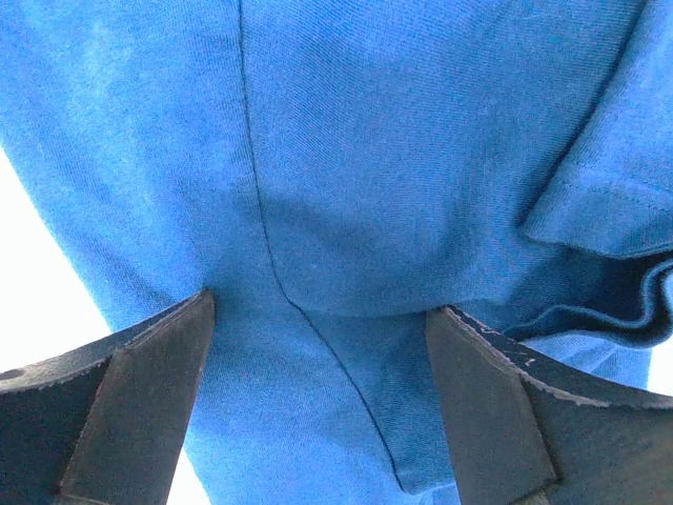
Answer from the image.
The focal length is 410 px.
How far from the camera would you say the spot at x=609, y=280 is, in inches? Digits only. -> 5.2
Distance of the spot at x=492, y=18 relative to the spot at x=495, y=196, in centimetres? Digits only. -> 4.8
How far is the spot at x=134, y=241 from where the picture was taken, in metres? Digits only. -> 0.132
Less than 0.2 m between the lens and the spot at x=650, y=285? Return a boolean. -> True
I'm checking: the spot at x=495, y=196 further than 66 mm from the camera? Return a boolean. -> True
